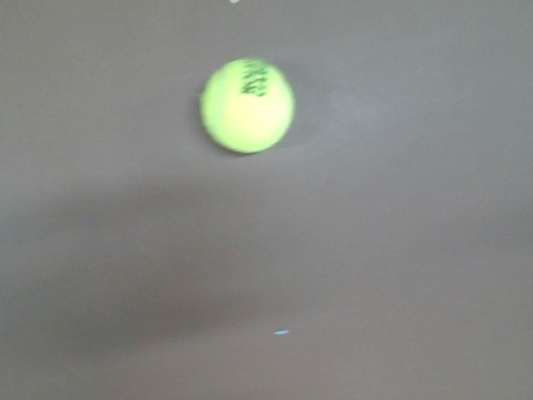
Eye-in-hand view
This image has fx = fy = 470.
Checking: how far is the tennis ball at (248, 104) from my camera right now? A rough figure will do.
Roughly 33 centimeters
I'm curious how wide the tennis ball at (248, 104) is. A rough figure will do.
Roughly 7 centimeters
